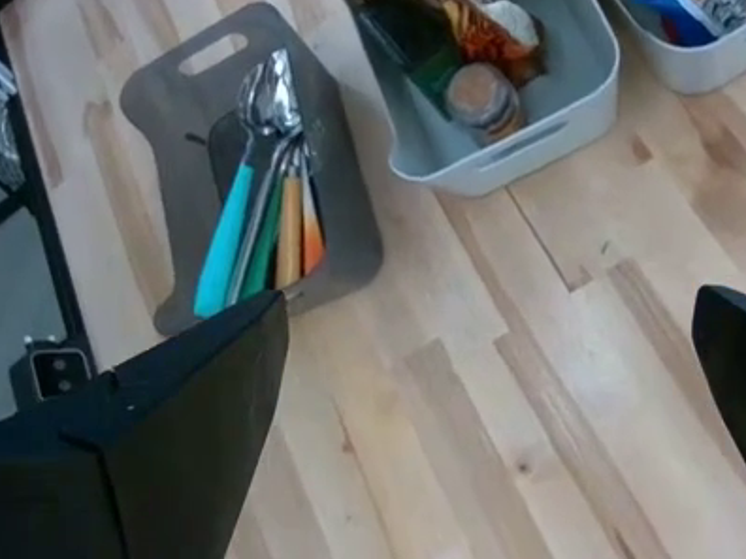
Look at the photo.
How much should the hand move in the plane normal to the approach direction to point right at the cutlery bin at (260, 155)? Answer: Move 0.147 m to the left and 0.059 m down.
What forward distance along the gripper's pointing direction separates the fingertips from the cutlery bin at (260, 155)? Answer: 0.340 m forward.
